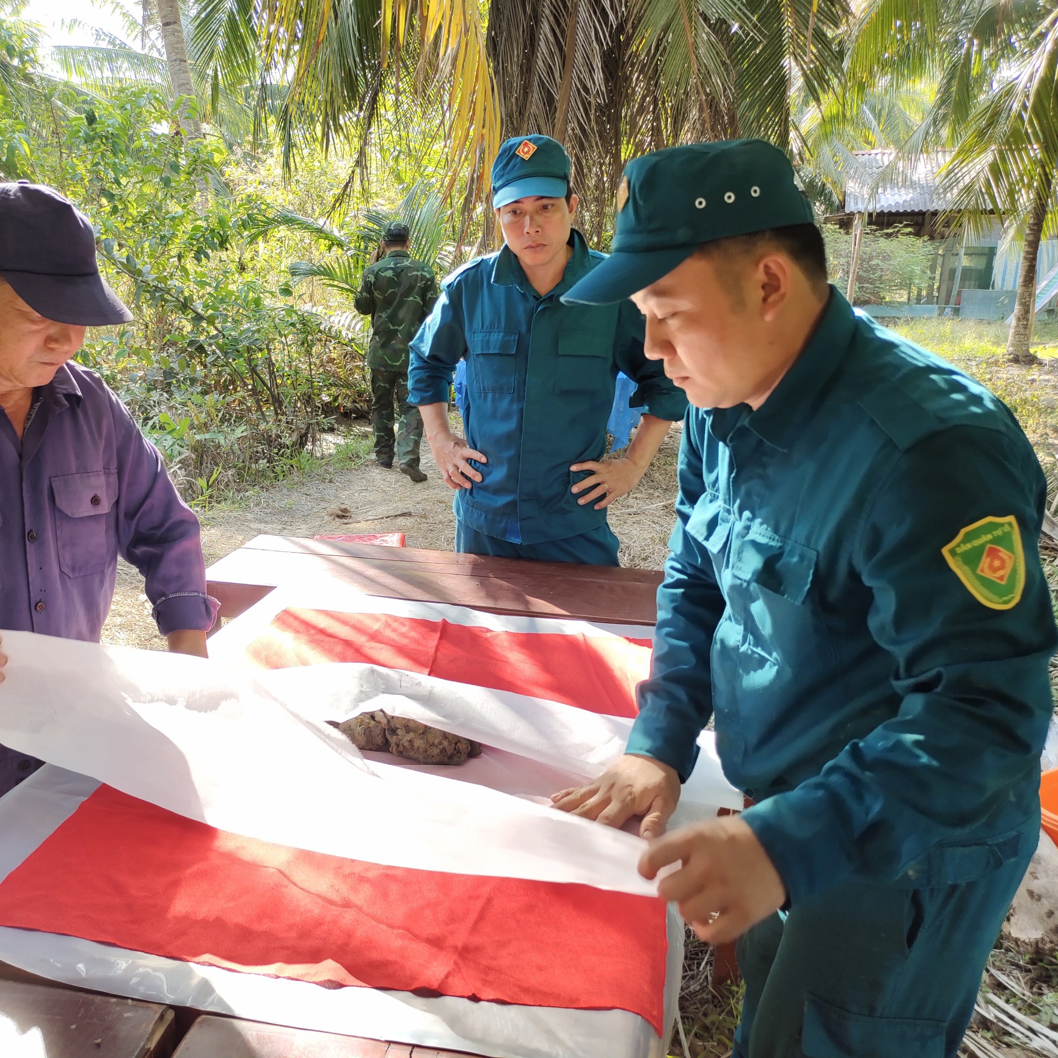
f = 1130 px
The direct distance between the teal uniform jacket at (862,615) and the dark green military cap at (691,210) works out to 45 centimeters.
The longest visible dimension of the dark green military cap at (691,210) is 28 centimeters.
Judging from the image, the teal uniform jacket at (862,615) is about 60 centimeters long.
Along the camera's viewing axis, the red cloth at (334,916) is 131 centimeters out.
